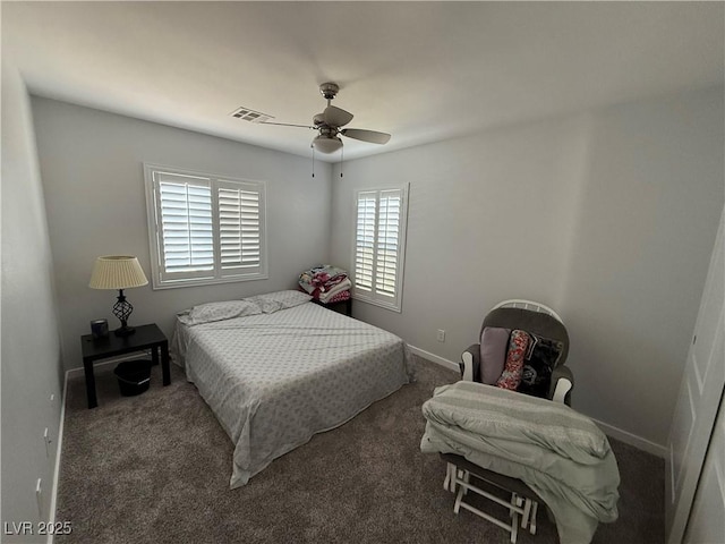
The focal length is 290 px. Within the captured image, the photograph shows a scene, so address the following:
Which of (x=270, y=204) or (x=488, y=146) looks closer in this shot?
(x=488, y=146)

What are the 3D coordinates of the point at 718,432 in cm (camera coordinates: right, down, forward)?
(144, 65, 118)

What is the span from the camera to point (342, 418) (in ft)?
7.50

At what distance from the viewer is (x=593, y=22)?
1.29 metres

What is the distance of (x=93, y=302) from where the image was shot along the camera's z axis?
2.74 meters

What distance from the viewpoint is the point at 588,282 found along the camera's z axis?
2.29 m

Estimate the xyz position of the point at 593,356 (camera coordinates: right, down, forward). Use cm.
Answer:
(180, 66, 229)

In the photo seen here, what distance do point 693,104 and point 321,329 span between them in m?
3.18

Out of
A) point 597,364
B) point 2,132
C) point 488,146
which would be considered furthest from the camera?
point 488,146

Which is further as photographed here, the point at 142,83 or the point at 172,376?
the point at 172,376

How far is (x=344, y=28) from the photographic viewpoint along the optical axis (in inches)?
55.7

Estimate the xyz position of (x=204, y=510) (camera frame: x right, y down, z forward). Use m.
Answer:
(-0.85, 1.28, 1.57)

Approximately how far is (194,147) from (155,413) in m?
2.58

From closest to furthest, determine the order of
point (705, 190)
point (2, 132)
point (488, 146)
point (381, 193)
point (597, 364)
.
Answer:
point (2, 132) → point (705, 190) → point (597, 364) → point (488, 146) → point (381, 193)

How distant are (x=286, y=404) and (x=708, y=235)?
2.89 metres

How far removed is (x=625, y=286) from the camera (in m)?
2.12

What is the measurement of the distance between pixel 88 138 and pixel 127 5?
186cm

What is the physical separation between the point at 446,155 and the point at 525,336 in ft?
6.33

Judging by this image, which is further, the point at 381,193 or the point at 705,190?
the point at 381,193

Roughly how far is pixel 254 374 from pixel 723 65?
3277mm

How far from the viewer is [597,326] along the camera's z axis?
7.42 feet

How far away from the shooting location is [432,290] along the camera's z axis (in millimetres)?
3309

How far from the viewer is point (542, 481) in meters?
1.35
